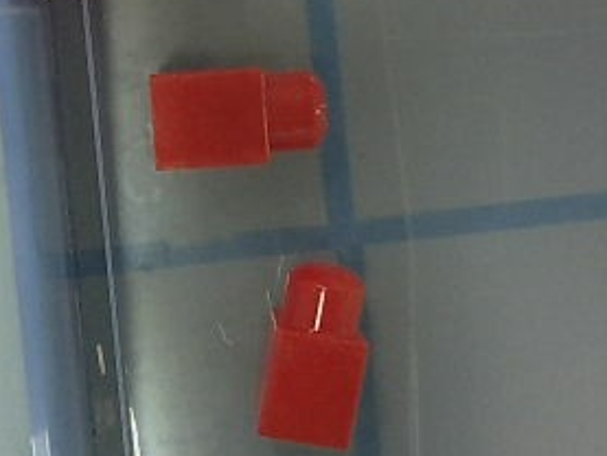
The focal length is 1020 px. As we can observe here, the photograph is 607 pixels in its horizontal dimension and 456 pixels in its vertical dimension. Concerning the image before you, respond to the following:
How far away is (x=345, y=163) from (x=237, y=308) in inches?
2.55

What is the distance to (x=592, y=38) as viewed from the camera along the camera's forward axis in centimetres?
36.7

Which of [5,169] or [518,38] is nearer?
[5,169]

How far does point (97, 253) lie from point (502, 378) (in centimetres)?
15.4

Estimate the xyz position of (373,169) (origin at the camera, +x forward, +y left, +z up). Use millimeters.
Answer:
(366, -25, 21)

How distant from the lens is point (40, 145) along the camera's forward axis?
32.7 cm

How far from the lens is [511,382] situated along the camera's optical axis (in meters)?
0.385

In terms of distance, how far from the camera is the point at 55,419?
33.5 centimetres

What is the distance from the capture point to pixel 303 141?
1.093 ft

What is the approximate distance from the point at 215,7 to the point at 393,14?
0.062m

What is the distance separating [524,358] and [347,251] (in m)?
0.076

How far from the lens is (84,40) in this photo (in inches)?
13.63

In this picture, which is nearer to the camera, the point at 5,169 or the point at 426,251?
the point at 5,169

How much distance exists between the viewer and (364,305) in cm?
37.4

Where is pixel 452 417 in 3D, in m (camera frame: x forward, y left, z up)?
(0.385, -0.054, -0.069)

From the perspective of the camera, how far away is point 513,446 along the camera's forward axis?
39.0cm

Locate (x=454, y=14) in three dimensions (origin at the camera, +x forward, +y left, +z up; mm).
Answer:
(360, -53, 75)

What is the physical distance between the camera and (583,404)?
0.390 metres

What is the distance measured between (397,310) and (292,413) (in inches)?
2.33
